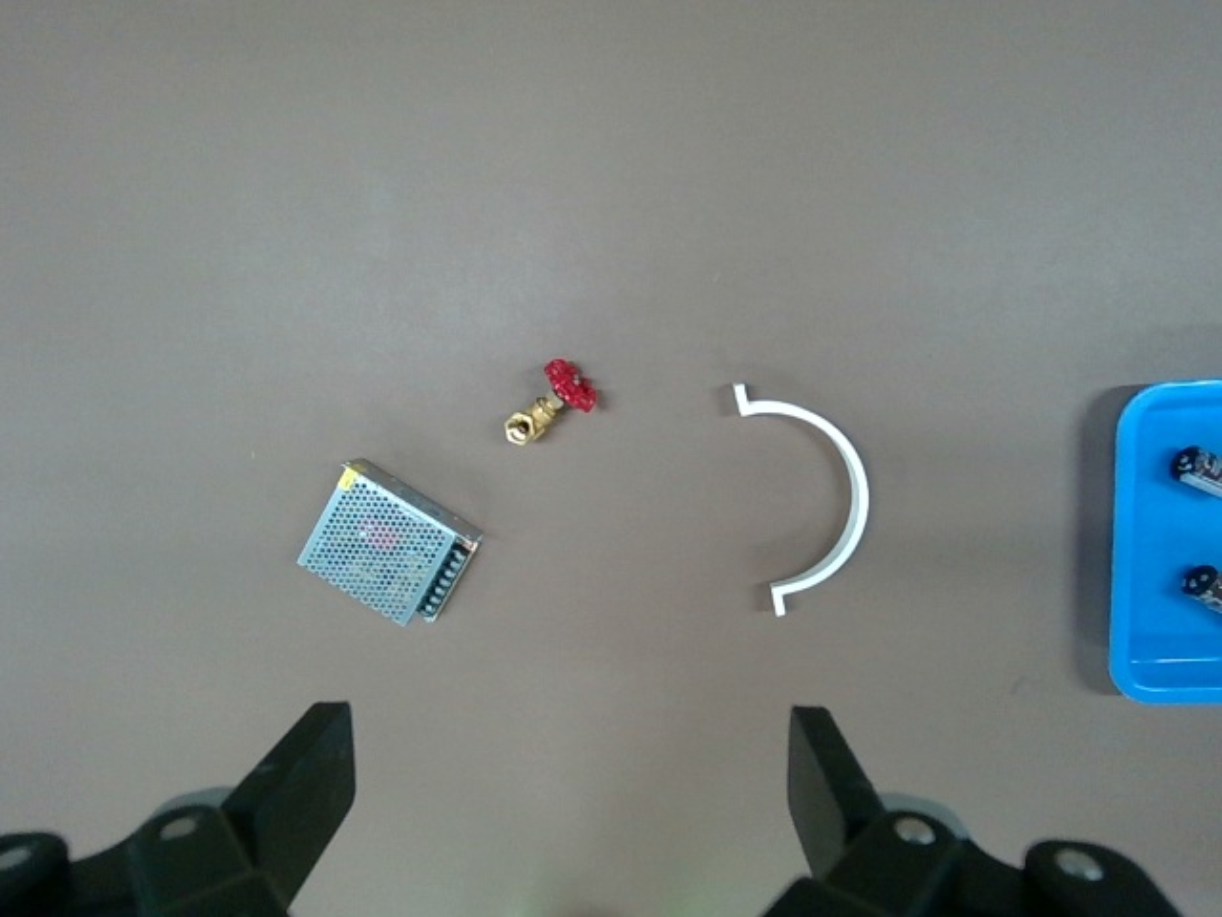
**Question:** To hold on to the capacitor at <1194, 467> with a single half-width crop, which side should I cut away, left or right?
[A] left [B] right
**Answer:** A

**Question:** Looking at this photo, which side of the capacitor holds the red-handled brass valve at <527, 425>, right or left?
[A] left [B] right
**Answer:** A

**Question:** If your gaze crosses the photo side to side and lands on the white curved bracket later than the red-handled brass valve at <527, 425>, which edge is it heading toward, left or right?
[A] left [B] right
**Answer:** B

**Question:** If the camera were centred on the red valve at <575, 390> and should pan to centre the white curved bracket, which pan direction would be an error, right or left?
[A] left [B] right
**Answer:** A

